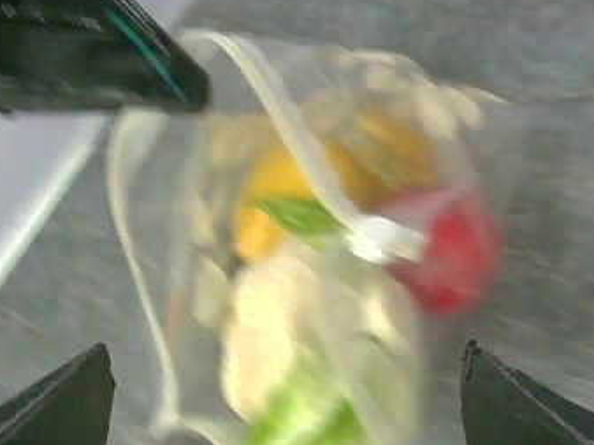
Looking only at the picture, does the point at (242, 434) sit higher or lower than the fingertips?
Lower
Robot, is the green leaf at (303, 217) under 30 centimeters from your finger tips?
Yes
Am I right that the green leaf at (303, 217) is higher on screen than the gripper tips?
Yes
